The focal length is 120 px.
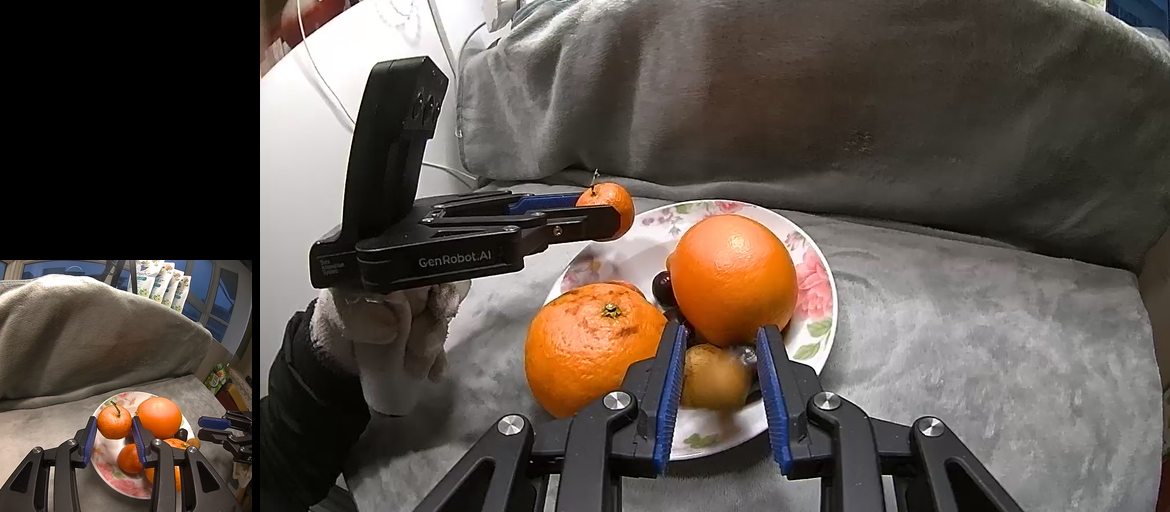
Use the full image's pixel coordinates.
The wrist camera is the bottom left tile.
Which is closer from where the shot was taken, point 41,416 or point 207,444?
point 41,416

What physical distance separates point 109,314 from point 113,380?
0.139 m

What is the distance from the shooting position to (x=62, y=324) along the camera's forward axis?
0.123 metres

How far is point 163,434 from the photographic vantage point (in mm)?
155

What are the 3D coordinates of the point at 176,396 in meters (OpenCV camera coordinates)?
(0.133, 0.027, 0.291)

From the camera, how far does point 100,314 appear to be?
0.135 meters

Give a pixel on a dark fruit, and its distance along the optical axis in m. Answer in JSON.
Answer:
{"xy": [180, 433], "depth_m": 0.165}

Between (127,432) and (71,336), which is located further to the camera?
(71,336)

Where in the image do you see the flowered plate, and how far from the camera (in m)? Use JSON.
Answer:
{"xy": [103, 456], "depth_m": 0.127}

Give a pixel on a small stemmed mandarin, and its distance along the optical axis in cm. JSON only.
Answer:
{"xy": [114, 424], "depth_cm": 10.4}

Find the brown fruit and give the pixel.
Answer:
[193, 443]

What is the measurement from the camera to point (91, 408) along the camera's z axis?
0.199 metres

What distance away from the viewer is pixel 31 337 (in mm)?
101

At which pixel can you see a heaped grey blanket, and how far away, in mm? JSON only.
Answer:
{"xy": [78, 337], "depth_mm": 144}

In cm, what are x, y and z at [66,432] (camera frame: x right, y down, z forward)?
(-8.8, 7.0, 15.2)

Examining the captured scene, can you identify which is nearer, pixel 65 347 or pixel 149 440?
pixel 149 440

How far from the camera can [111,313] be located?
14.0 cm

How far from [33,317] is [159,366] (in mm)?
282

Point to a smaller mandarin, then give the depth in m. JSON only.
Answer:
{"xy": [128, 457], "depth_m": 0.122}

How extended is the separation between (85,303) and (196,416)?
1.050 feet

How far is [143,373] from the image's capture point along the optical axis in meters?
0.286

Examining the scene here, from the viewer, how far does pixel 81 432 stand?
87 mm

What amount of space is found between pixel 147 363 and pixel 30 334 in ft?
0.778
